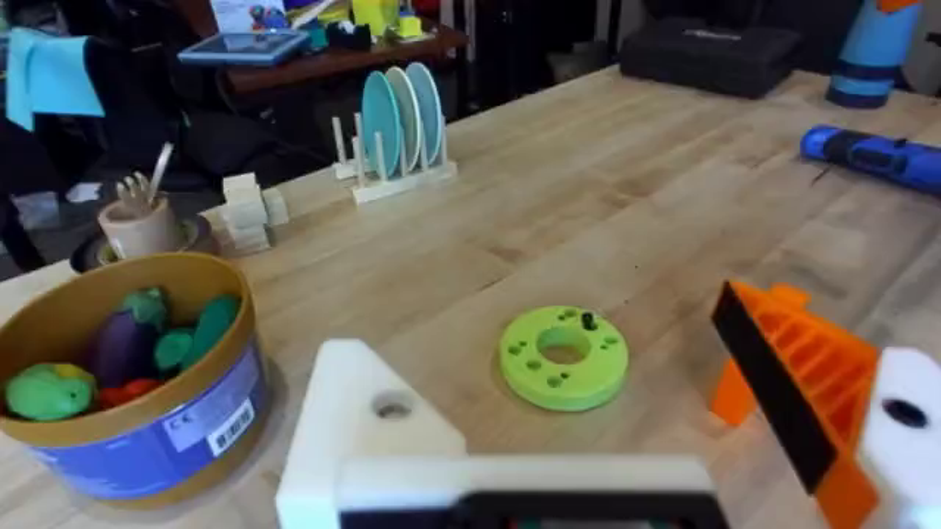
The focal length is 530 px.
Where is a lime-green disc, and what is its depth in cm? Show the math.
Position in the image: (574, 382)
Edges: (500, 358), (627, 358)
Span in the image = 627 - 500 = 127 px
True span ≈ 8.7 cm
Distance = focal length * true span / span in the image = 530 * 8.7 / 127 = 36.3 cm
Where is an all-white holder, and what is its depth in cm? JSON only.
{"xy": [377, 185], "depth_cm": 59.7}
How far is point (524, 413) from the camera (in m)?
0.358
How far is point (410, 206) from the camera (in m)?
0.586
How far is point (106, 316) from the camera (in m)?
0.354
